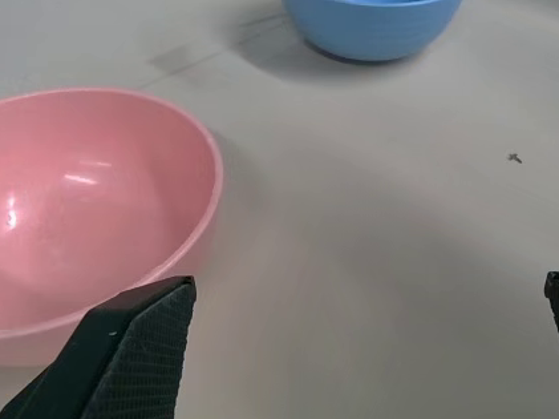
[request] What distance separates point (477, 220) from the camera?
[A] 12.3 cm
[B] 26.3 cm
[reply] B
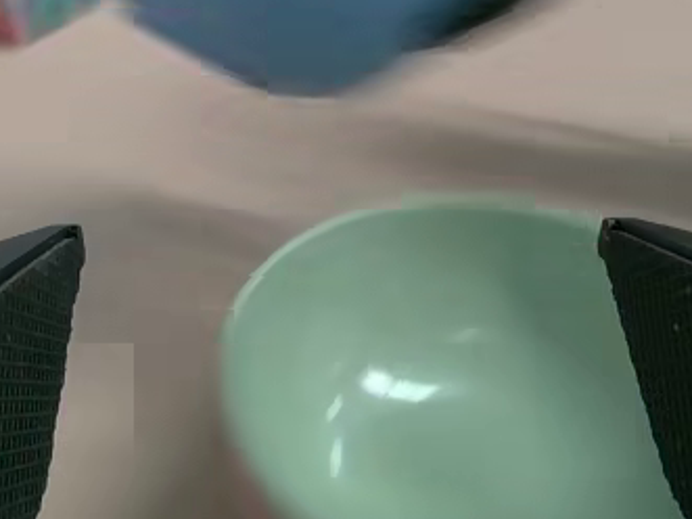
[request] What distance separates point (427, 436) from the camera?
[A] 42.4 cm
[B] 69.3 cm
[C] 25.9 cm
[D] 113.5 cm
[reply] C
